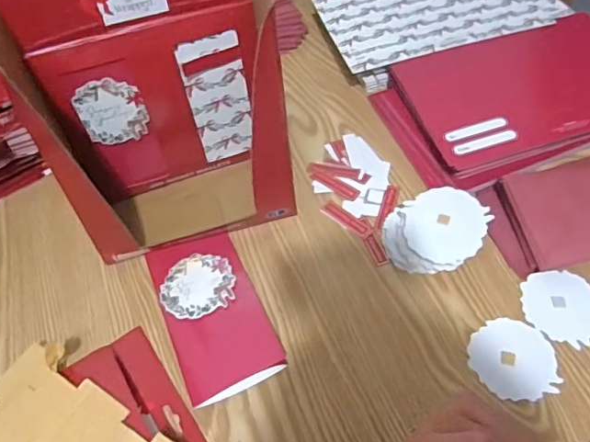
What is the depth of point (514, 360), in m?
0.427
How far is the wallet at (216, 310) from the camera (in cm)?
47.3
